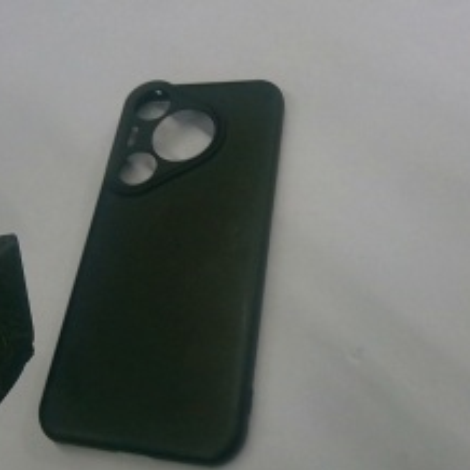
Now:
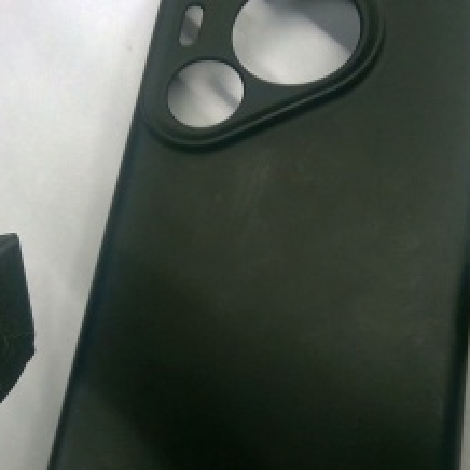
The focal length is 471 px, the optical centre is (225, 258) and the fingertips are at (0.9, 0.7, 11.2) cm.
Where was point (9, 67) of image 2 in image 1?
[38, 162]
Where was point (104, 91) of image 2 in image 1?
[88, 172]
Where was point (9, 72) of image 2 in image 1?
[38, 164]
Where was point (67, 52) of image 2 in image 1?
[70, 152]
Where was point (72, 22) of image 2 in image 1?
[73, 137]
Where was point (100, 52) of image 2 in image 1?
[87, 150]
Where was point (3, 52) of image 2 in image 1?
[35, 154]
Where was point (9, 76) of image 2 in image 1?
[38, 166]
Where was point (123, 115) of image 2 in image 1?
[97, 183]
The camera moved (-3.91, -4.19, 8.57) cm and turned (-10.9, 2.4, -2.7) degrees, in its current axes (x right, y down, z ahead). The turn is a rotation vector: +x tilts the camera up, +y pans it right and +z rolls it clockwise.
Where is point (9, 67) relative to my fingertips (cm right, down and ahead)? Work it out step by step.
Match in image 1: (38, 162)
Lens distortion: small
Corrected for the turn = (38, 162) rotated by (10.9, -2.4, 2.7) degrees = (9, 51)
Shift in y = 51 − 67 = -16 px
Pixels from centre = 51 − 258 = -207 px
Depth = (focal length × move down − pixels from centre × move ahead) ÷ shift = (471 × (-4.19) − (-207) × 8.57) ÷ (-16) = (-1973.49 − (-1773.99)) ÷ (-16) = -199.5 ÷ (-16) = 12.5 cm
Right of the camera = (x − centre x) × depth ÷ focal length = (9 − 225) × 12.5 ÷ 471 = -5.7 cm
Down from the camera = (y − centre y) × depth ÷ focal length = (67 − 258) × 12.5 ÷ 471 = -5.1 cm
From the fingertips = (right, down, depth) − fingertips = (-5.7, -5.1, 12.5) − (0.9, 0.7, 11.2) = (-6.6, -5.8, 1.3) cm
Is that point where the fingertips would close? no
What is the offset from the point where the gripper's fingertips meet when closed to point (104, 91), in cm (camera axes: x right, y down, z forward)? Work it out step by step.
Match in image 1: (88, 172)
Lens distortion: small
Corrected for the turn = (88, 172) rotated by (10.9, -2.4, 2.7) degrees = (64, 65)
Shift in x = 64 − 104 = -40 px
Pixels from centre = 64 − 225 = -161 px
Depth = (focal length × move right − pixels from centre × move ahead) ÷ shift = (471 × (-3.91) − (-161) × 8.57) ÷ (-40) = (-1841.61 − (-1379.77)) ÷ (-40) = -461.84 ÷ (-40) = 11.5 cm
Right of the camera = (x − centre x) × depth ÷ focal length = (104 − 225) × 11.5 ÷ 471 = -3.0 cm
Down from the camera = (y − centre y) × depth ÷ focal length = (91 − 258) × 11.5 ÷ 471 = -4.1 cm
From the fingertips = (right, down, depth) − fingertips = (-3.0, -4.1, 11.5) − (0.9, 0.7, 11.2) = (-3.9, -4.8, 0.3) cm
Is that point where the fingertips would close? no
